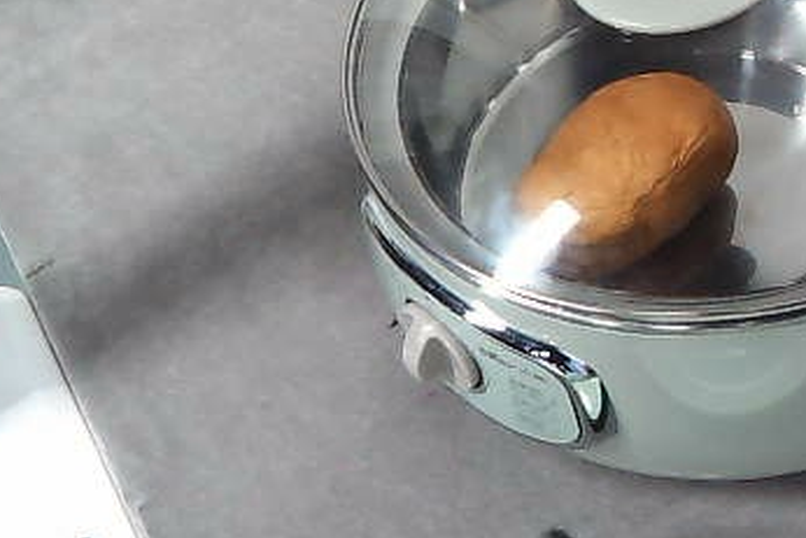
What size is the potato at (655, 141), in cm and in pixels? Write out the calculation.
True size ≈ 7.4 cm
Edges: (566, 231), (710, 87)
Size in the image = √((710 - 566)² + (231 - 87)²) = 204 px
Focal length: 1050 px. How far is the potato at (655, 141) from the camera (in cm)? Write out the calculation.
Distance from the camera = focal length × true size / size in the image = 1050 × 7.4 / 204 = 38.1 cm
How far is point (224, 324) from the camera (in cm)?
52.7
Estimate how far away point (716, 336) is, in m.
0.31
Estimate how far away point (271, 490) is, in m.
0.47
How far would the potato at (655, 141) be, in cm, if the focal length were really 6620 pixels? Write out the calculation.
Distance from the camera = focal length × true size / size in the image = 6620 × 7.4 / 204 = 240.1 cm
